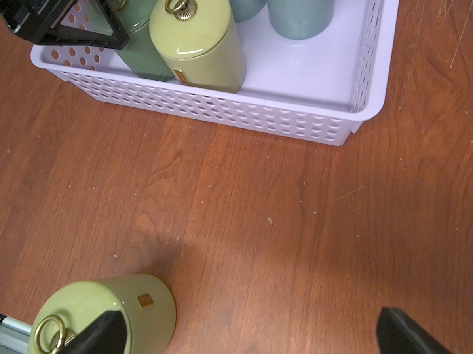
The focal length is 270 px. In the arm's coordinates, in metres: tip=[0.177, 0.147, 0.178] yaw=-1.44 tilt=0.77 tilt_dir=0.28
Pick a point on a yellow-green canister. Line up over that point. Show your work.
Yellow-green canister: pixel (115, 302)
Spot straight below the gripper: (278, 285)
Error right in the image: about -0.112 m
Error up in the image: about -0.006 m
Image right, in the arm's axes = (cos(yaw), sin(yaw)) = (cos(-1.44), sin(-1.44)) = (0.130, -0.991)
Image up, in the arm's axes = (-sin(yaw), cos(yaw)) = (0.991, 0.130)
Move = error right * image right + error up * image up = -0.112 * (0.130, -0.991) + (-0.006) * (0.991, 0.130) = (-0.021, 0.110) m
Goal = tip + move = (0.177, 0.147) + (-0.021, 0.110) = (0.156, 0.257) m
Distance to move = sqrt((-0.021)^2 + 0.110^2) = 0.112 m
Lined up already (within 0.02 m)? 0.112 >= 0.02, so no
